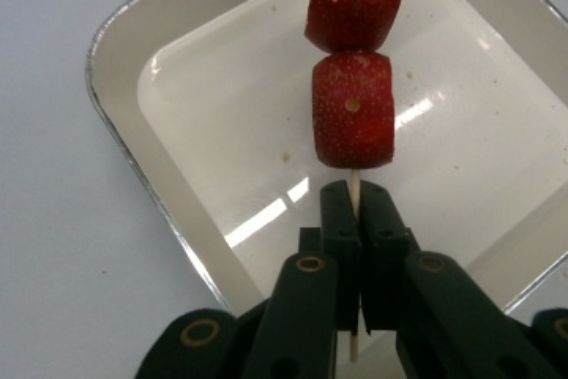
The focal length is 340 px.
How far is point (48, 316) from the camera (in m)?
0.107
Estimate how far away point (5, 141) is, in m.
0.120
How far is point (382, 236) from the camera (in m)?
0.078
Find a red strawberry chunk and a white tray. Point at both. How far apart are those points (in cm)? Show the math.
Red strawberry chunk: pixel (354, 101), depth ≈ 7.7 cm
White tray: pixel (516, 169), depth ≈ 12.5 cm
Difference in the image plane ≈ 6.6 cm
Depth difference = 12.5 - 7.7 = 4.8 cm
Distance = √(difference in the image plane² + depth difference²) = √(6.6² + 4.8²) = 8.2 cm
